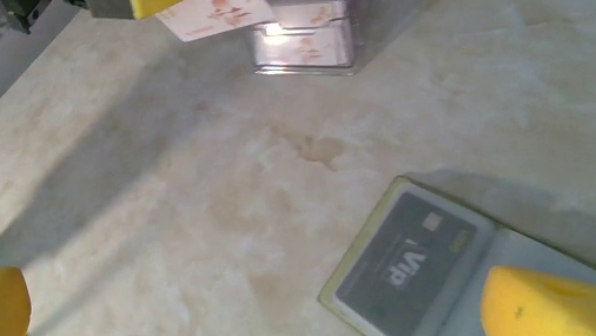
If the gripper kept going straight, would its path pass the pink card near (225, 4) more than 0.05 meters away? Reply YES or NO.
NO
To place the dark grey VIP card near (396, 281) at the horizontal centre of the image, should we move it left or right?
left
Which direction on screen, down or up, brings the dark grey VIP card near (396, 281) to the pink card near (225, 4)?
up
